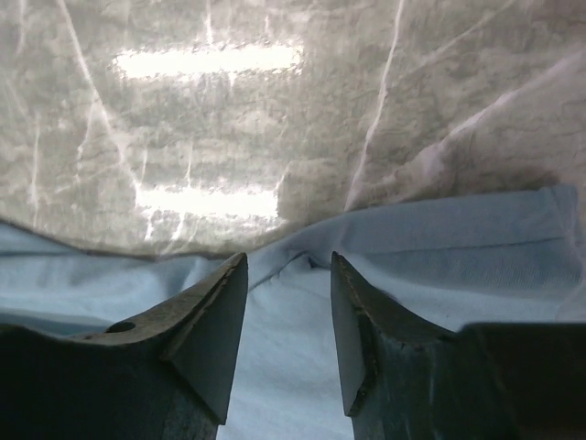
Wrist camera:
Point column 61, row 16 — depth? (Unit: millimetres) 156 mm
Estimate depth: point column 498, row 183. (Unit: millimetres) 149 mm
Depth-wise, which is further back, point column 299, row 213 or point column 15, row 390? Point column 299, row 213
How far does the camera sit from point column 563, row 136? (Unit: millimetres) 138 mm
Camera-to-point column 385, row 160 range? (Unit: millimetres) 155 mm
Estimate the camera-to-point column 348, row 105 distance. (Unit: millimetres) 149 mm
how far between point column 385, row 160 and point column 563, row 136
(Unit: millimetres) 68 mm
